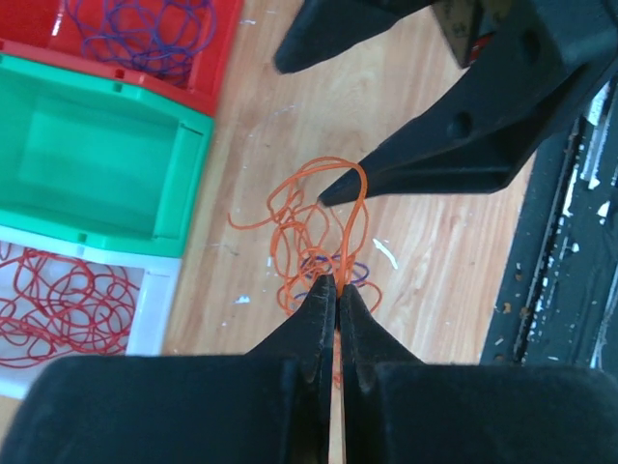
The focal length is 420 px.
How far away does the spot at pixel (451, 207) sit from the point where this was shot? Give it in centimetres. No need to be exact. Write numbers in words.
Thirty-eight centimetres

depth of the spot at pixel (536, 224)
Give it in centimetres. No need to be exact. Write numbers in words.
Thirty-eight centimetres

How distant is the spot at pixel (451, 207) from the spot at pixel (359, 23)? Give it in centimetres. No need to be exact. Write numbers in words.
Twenty-three centimetres

